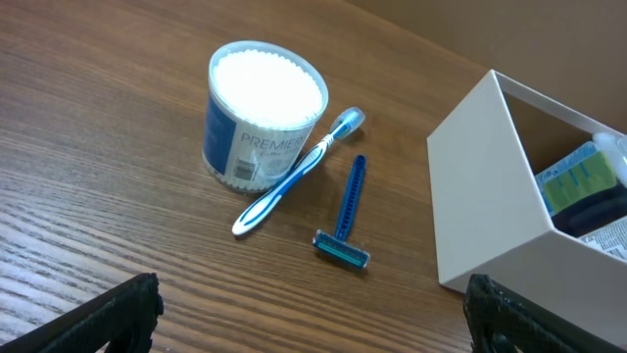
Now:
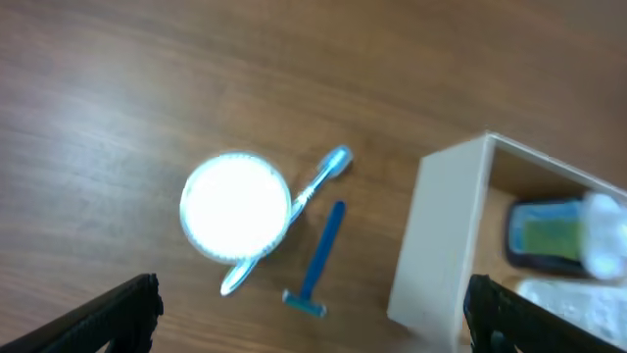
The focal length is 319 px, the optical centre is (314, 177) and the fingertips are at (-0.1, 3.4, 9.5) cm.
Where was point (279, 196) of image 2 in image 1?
[314, 88]
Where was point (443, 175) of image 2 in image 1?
[462, 121]
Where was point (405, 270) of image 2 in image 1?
[446, 226]
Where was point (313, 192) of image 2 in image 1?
[333, 141]
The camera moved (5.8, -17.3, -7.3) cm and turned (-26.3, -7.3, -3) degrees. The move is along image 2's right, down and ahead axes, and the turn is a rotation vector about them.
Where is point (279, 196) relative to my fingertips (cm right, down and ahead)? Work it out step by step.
Match in image 1: (314, 88)
Lens distortion: small
With the camera's turn undone = (314, 88) rotated by (26.3, 7.3, 3) degrees = (373, -110)
Shift in y = -110 - 196 = -306 px
Pixels from centre = -110 - 177 = -287 px
Depth = (focal length × move down - pixels from centre × move ahead) / shift = (319 × (-17.3) - (-287) × (-7.3)) / (-306) = (-5518.7 - 2095.1) / (-306) = -7613.8 / (-306) = 24.9 cm
Right of the camera = (x - centre x) × depth / focal length = (279 - 314) × 24.9 / 319 = -2.7 cm
Down from the camera = (y - centre y) × depth / focal length = (196 - 177) × 24.9 / 319 = 1.5 cm
From the fingertips = (right, down, depth) - fingertips = (-2.7, 1.5, 24.9) - (-0.1, 3.4, 9.5) = (-2.6, -1.9, 15.4) cm
Between the fingers? no
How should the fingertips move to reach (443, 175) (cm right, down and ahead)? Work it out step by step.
Match in image 1: (462, 121)
Lens distortion: small
With the camera's turn undone = (462, 121) rotated by (26.3, 7.3, 3) degrees = (565, -58)
Shift in y = -58 - 175 = -233 px
Pixels from centre = -58 - 177 = -235 px
Depth = (focal length × move down - pixels from centre × move ahead) / shift = (319 × (-17.3) - (-235) × (-7.3)) / (-233) = (-5518.7 - 1715.5) / (-233) = -7234.2 / (-233) = 31.0 cm
Right of the camera = (x - centre x) × depth / focal length = (443 - 314) × 31.0 / 319 = 12.5 cm
Down from the camera = (y - centre y) × depth / focal length = (175 - 177) × 31.0 / 319 = -0.2 cm
From the fingertips = (right, down, depth) - fingertips = (12.5, -0.2, 31.0) - (-0.1, 3.4, 9.5) = (12.6, -3.6, 21.5) cm
Between the fingers? no
